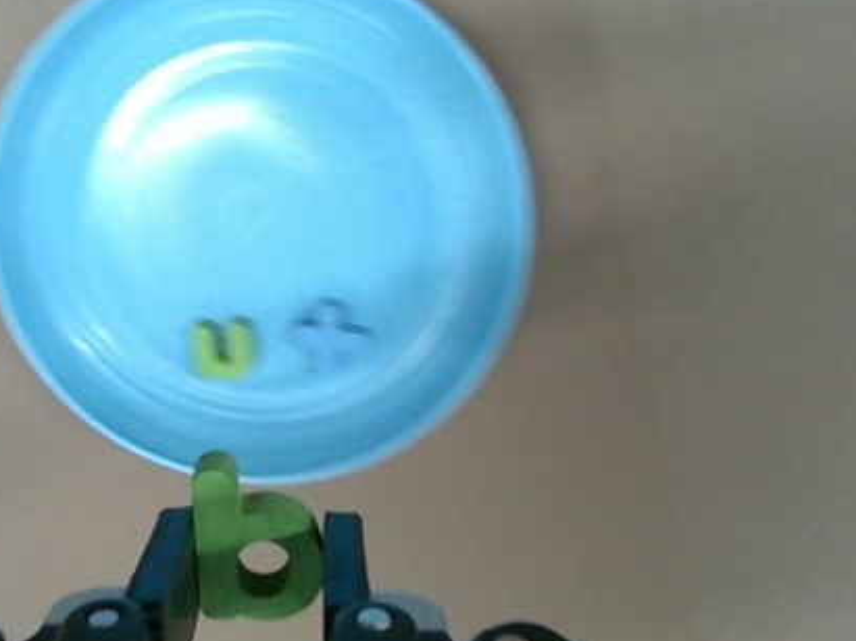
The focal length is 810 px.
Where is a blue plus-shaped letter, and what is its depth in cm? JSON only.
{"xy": [328, 336], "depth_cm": 32.1}
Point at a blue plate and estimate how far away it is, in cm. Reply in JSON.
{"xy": [257, 200], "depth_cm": 31.2}
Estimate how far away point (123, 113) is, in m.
0.305
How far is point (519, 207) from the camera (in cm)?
28.7
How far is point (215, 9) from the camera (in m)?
0.290
